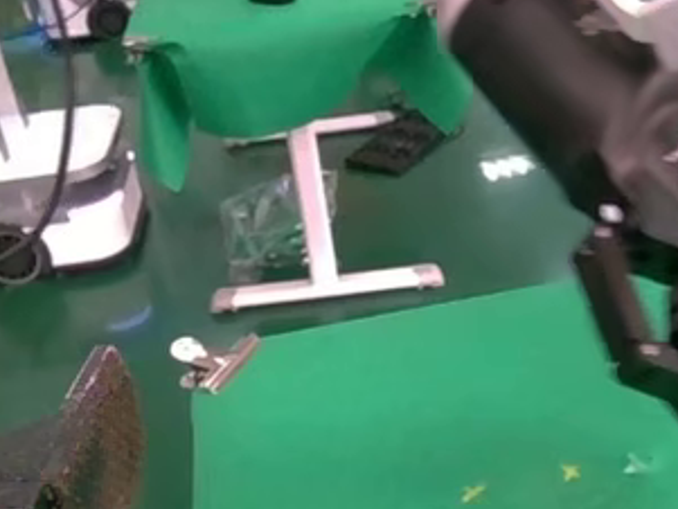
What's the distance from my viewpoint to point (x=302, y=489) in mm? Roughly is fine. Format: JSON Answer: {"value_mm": 631}
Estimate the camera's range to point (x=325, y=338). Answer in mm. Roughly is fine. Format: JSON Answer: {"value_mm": 775}
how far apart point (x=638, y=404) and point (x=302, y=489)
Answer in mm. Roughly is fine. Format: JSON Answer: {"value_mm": 243}
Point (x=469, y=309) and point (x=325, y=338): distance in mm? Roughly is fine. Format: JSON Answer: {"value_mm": 121}
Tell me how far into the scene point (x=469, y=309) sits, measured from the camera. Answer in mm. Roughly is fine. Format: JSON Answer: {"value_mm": 798}
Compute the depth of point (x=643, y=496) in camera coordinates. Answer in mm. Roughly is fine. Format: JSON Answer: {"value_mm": 600}
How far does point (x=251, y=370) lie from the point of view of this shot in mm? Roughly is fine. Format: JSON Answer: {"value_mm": 746}
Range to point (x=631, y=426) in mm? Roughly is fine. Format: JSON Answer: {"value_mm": 657}
